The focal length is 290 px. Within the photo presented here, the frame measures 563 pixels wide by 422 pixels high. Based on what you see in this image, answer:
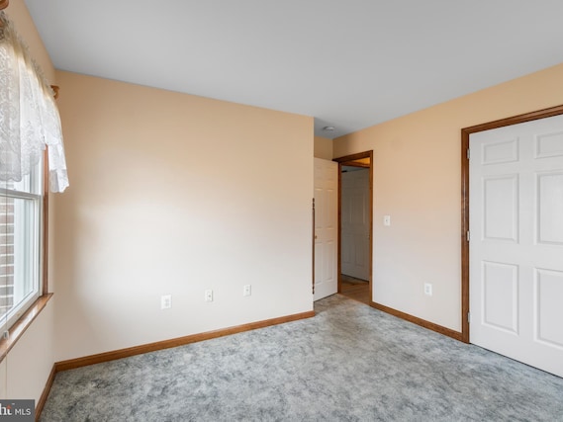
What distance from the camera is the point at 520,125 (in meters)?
2.42

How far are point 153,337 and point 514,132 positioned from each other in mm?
3599

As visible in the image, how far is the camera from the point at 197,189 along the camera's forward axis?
2.83 meters

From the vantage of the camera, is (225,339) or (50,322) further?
(225,339)

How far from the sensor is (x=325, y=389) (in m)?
2.06

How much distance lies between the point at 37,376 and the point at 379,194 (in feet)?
11.8

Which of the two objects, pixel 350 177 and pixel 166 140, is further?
pixel 350 177

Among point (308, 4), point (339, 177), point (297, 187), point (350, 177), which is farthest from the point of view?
point (350, 177)

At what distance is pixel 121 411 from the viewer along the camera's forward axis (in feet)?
6.09

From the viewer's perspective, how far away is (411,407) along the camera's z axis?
6.14 ft

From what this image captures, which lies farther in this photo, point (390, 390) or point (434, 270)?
point (434, 270)

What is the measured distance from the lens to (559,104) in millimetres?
2206

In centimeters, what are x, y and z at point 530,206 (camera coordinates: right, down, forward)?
(202, -4, 237)

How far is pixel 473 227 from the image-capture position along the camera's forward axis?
9.02 ft

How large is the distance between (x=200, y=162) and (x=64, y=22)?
1369mm

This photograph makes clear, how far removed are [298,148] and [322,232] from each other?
130 centimetres

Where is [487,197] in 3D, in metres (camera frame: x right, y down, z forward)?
(1.87, -0.13, 2.65)

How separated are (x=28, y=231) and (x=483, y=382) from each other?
3286 mm

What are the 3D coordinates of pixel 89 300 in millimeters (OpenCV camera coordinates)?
(-1565, 734, 2399)

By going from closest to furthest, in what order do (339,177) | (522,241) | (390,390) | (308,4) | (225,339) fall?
(308,4) < (390,390) < (522,241) < (225,339) < (339,177)

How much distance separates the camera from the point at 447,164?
297 centimetres

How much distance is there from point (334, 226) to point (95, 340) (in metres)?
3.09

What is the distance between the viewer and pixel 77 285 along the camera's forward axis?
7.74ft
